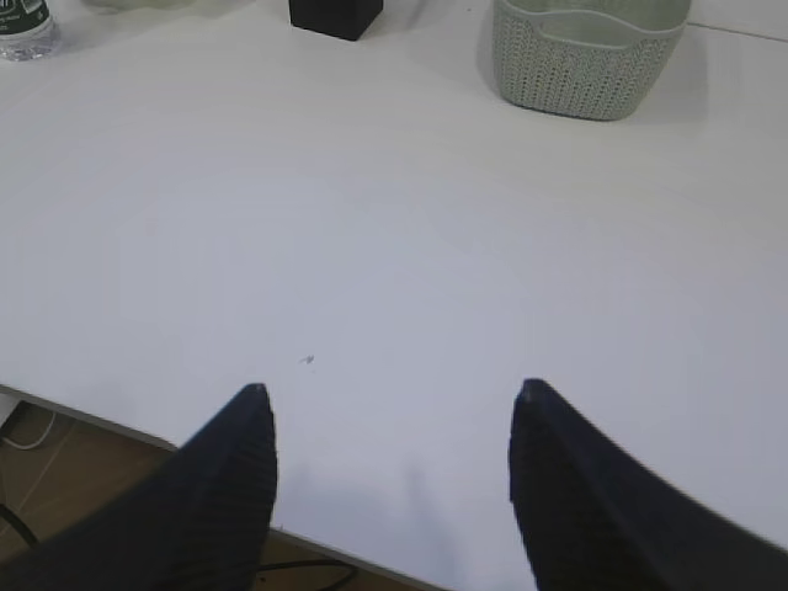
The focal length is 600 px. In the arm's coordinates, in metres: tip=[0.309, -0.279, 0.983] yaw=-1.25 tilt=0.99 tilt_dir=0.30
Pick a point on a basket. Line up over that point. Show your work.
Basket: at (589, 56)
Going straight down, the gripper lands at: (375, 553)
Error right in the picture ≈ 0.167 m
Error up in the picture ≈ 0.347 m
Picture right, in the arm's axes = (cos(yaw), sin(yaw)) = (cos(-1.25), sin(-1.25)) = (0.315, -0.949)
Picture up, in the arm's axes = (-sin(yaw), cos(yaw)) = (0.949, 0.315)
Move = error right · picture right + error up · picture up = 0.167 · (0.315, -0.949) + 0.347 · (0.949, 0.315) = (0.382, -0.049) m
New position = tip + move = (0.309, -0.279) + (0.382, -0.049) = (0.691, -0.328) m
Distance to move = √(0.382² + (-0.049)²) = 0.385 m
Lined up already (within 0.02 m)? 0.385 ≥ 0.02, so no
